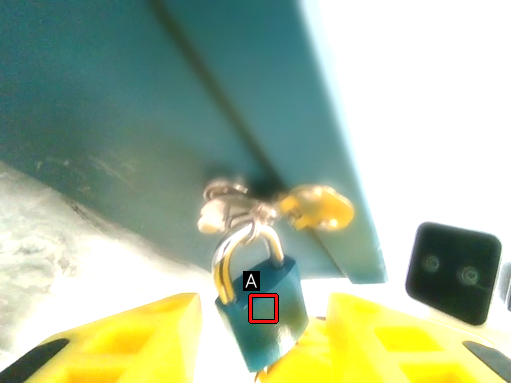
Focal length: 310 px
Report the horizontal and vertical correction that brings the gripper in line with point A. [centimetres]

Left by 0.0 cm, then up by 1.1 cm

